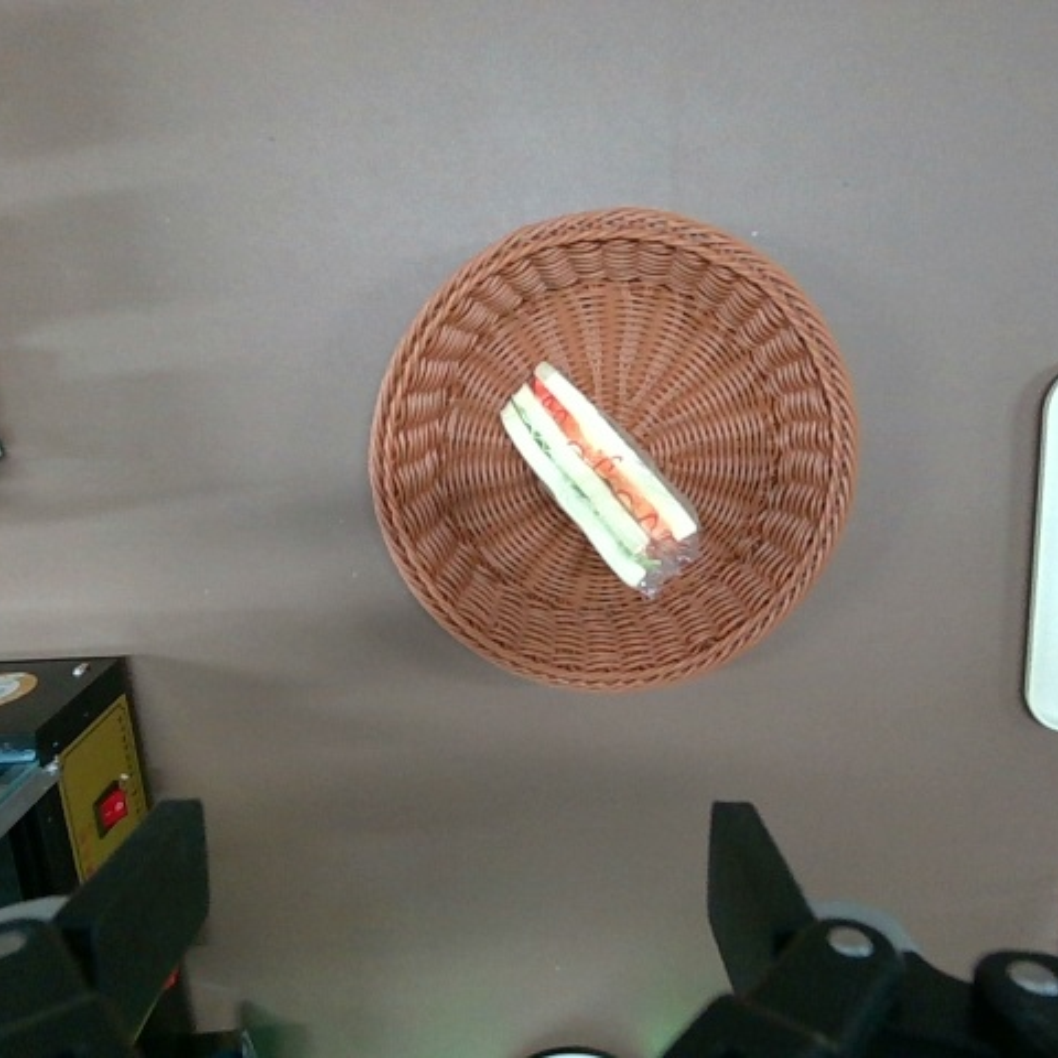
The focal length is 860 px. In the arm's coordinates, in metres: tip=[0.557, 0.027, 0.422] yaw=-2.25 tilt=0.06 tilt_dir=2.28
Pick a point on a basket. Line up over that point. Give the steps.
Basket: pixel (686, 336)
Where the gripper would land: (512, 481)
Offset right in the image ≈ 0.111 m
Offset up in the image ≈ 0.092 m
Image right, in the arm's axes = (cos(yaw), sin(yaw)) = (cos(-2.25), sin(-2.25)) = (-0.628, -0.778)
Image up, in the arm's axes = (-sin(yaw), cos(yaw)) = (0.778, -0.628)
Move = offset right × image right + offset up × image up = 0.111 × (-0.628, -0.778) + 0.092 × (0.778, -0.628) = (0.002, -0.144) m
New position = tip + move = (0.557, 0.027) + (0.002, -0.144) = (0.559, -0.117) m
Length of the move = √(0.002² + (-0.144)²) = 0.144 m
Lined up to begin with (within 0.02 m)? 0.144 ≥ 0.02, so no
